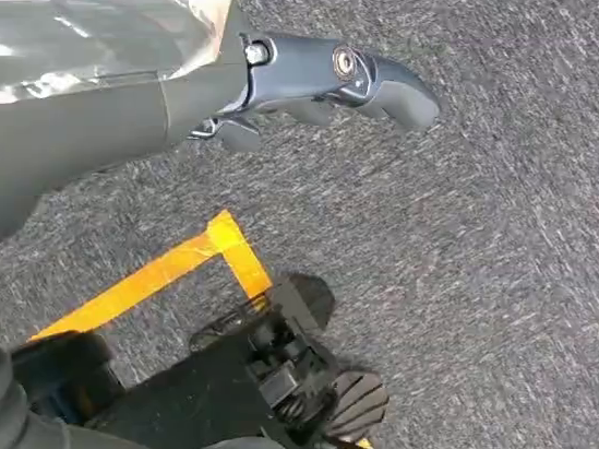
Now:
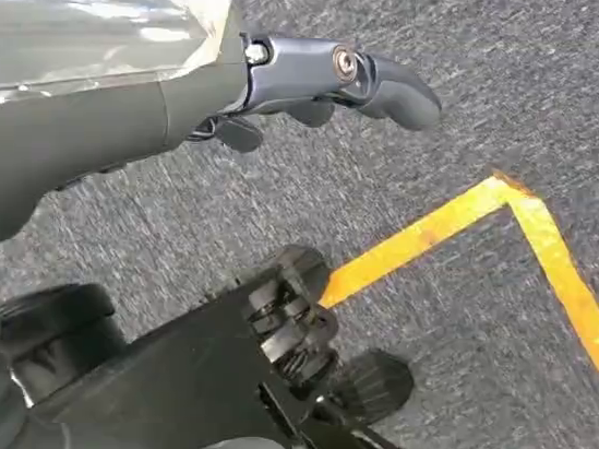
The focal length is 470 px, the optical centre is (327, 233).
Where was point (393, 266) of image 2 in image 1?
hidden
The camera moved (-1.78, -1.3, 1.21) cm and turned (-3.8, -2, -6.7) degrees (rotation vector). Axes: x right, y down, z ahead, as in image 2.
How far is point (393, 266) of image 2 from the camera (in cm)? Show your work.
In image 1: hidden, so can't triangulate
Estimated depth: about 55.6 cm
